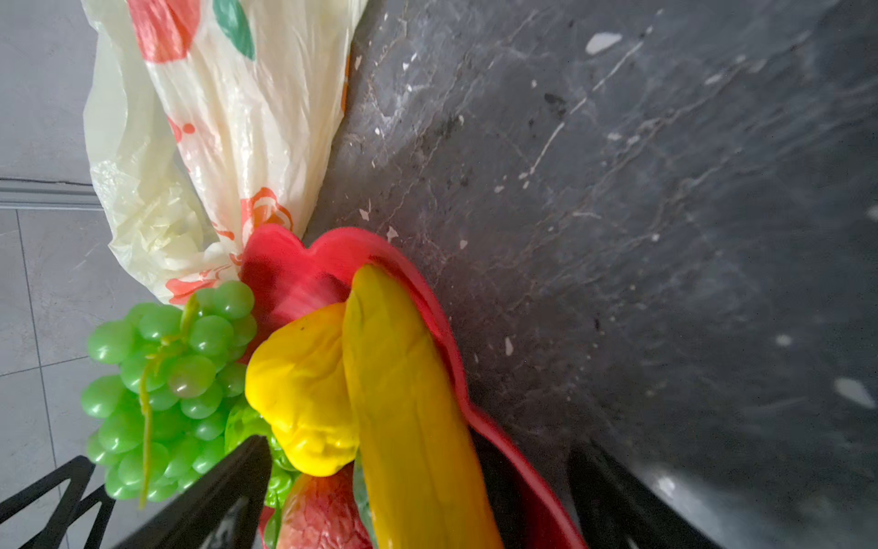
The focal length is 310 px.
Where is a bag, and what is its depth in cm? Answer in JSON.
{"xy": [221, 83], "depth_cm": 15.3}
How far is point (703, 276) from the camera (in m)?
0.086
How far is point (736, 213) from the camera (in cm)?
8.0
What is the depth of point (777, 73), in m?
0.073
